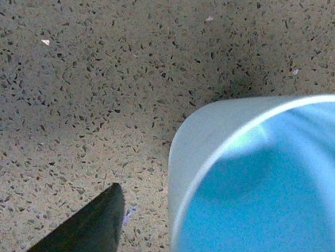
**Distance, please: fingertips to the cup at (295, 213). Report lengths in centimeters.**
4.8

